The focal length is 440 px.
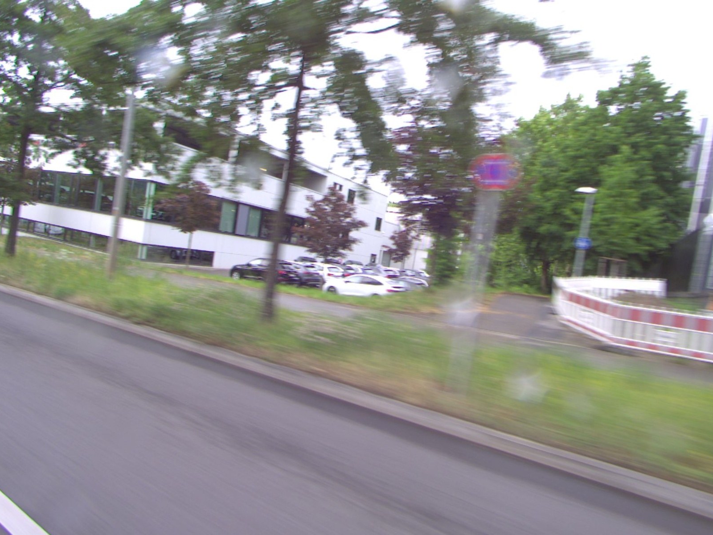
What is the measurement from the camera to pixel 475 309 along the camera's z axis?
13590mm

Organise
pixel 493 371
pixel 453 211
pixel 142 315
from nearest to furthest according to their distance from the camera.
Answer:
1. pixel 493 371
2. pixel 142 315
3. pixel 453 211

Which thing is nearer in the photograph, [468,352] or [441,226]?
[468,352]

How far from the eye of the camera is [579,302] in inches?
432

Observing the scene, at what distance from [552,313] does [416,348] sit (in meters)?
8.80

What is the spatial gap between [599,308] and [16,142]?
60.5 ft

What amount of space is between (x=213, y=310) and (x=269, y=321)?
4.13 ft

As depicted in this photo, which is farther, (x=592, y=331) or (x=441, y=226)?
(x=441, y=226)

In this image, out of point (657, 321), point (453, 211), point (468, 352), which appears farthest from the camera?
point (453, 211)

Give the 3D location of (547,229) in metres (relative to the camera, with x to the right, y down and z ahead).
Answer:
(8.97, -1.72, 20.19)

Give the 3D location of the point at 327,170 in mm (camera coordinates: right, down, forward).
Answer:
(-689, -2269, 10838)

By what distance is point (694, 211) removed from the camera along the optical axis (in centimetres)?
2122

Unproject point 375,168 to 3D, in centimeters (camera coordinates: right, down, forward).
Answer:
(30, -140, 654)

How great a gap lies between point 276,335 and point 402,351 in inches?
79.1

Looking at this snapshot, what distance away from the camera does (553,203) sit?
2065 centimetres

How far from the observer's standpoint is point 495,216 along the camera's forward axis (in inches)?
814

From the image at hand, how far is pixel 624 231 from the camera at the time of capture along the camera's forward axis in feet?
56.7

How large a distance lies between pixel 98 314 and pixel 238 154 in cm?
419

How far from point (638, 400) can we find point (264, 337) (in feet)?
17.6

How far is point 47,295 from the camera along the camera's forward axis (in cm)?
995

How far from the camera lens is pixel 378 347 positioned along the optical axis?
651cm

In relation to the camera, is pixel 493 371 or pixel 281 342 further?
pixel 281 342

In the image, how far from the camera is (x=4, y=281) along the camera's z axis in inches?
445
